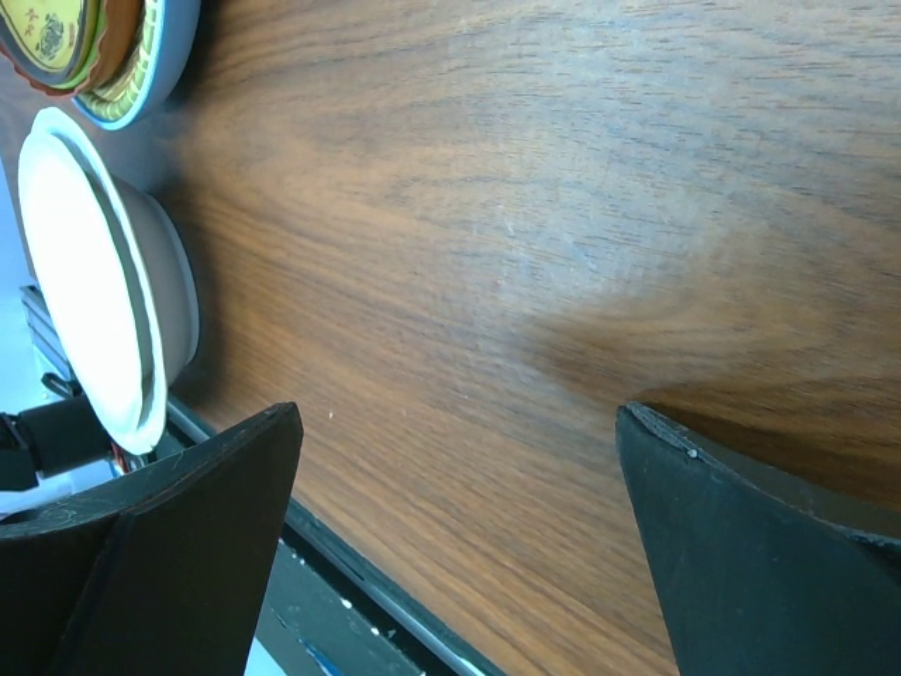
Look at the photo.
(1) Which lateral side of the yellow patterned plate seen at (57, 28), as seen in the photo, are the fingertips on? Answer in JSON.
Solution: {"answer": "right"}
(2) Does forward motion of 0.1 meters put the gripper's fingertips on the far side of the point level with the yellow patterned plate seen at (57, 28)? Answer in JSON.
Solution: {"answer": false}
(3) Looking at the picture, is the white plate seen at (85, 268) to the right or to the left of the fingertips? Answer in JSON.
Solution: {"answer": "left"}
